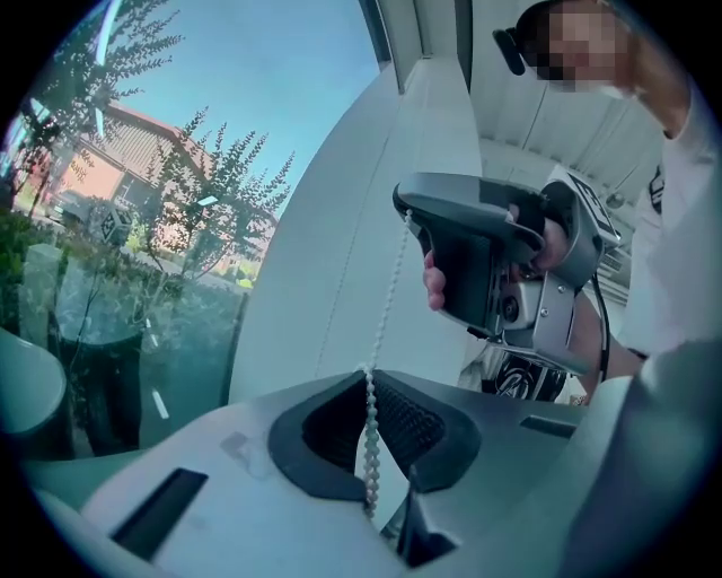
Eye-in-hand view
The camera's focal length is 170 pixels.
Checking the point at (x=305, y=221) against the point at (x=502, y=220), the farther from the camera turns out to be the point at (x=305, y=221).
Checking the point at (x=486, y=297) against the point at (x=289, y=222), the farther from the camera turns out to be the point at (x=289, y=222).
Checking the point at (x=334, y=394) against the point at (x=450, y=252), the farther from the camera turns out to be the point at (x=450, y=252).
The point at (x=313, y=244) has a depth from the camera of thirty centimetres.
